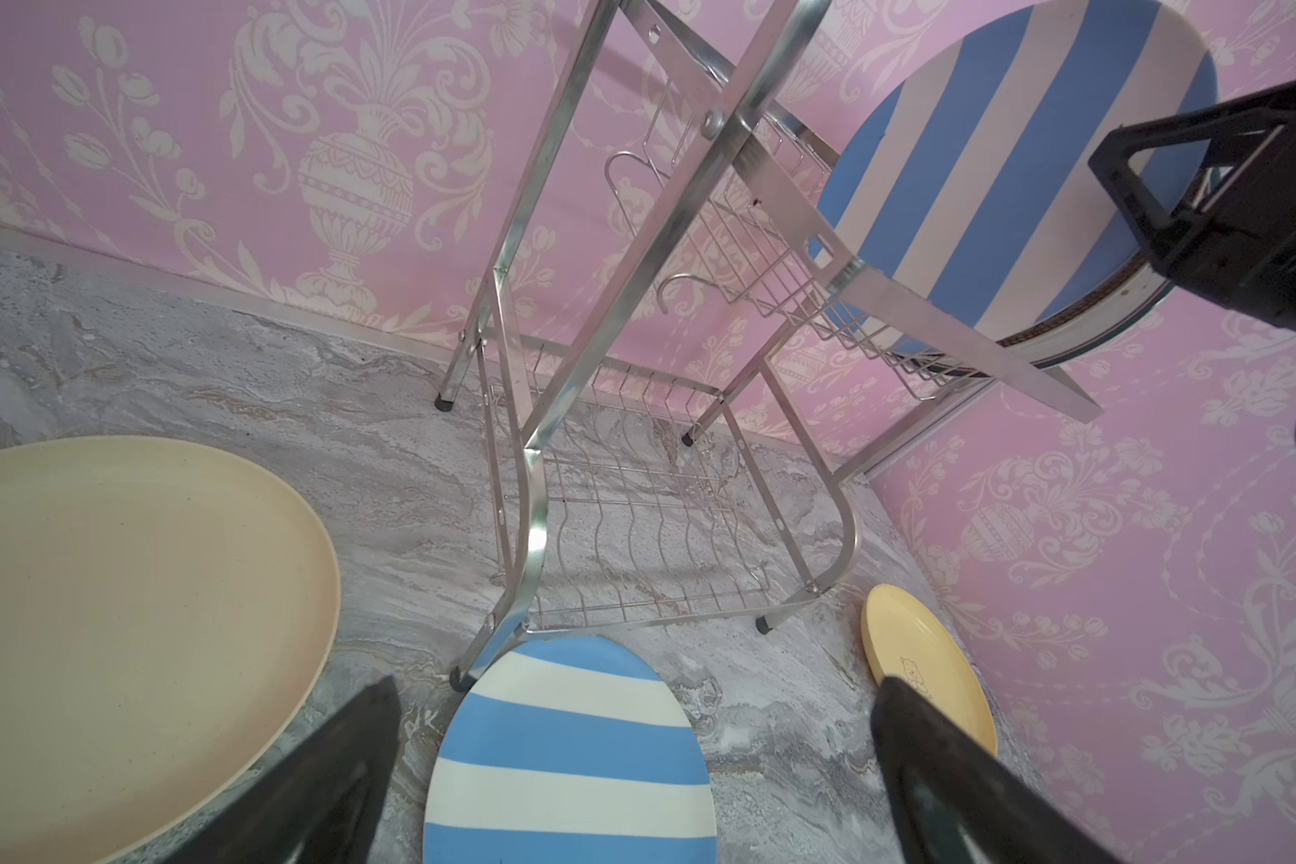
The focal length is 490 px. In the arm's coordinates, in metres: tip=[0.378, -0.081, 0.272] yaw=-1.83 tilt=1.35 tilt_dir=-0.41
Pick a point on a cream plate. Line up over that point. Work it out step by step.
Cream plate: pixel (117, 617)
Going straight down, the gripper lands: below the image
Offset right in the image: about -0.151 m
Offset up in the image: about 0.092 m
Image right, in the arm's axes = (cos(yaw), sin(yaw)) = (cos(-1.83), sin(-1.83)) = (-0.256, -0.967)
Image up, in the arm's axes = (-sin(yaw), cos(yaw)) = (0.967, -0.256)
Move = offset right * image right + offset up * image up = -0.151 * (-0.256, -0.967) + 0.092 * (0.967, -0.256) = (0.128, 0.122) m
Goal = tip + move = (0.378, -0.081) + (0.128, 0.122) = (0.506, 0.041) m
Length of the move = sqrt(0.128^2 + 0.122^2) = 0.177 m
Lined up before moving (within 0.02 m)? 0.177 >= 0.02, so no
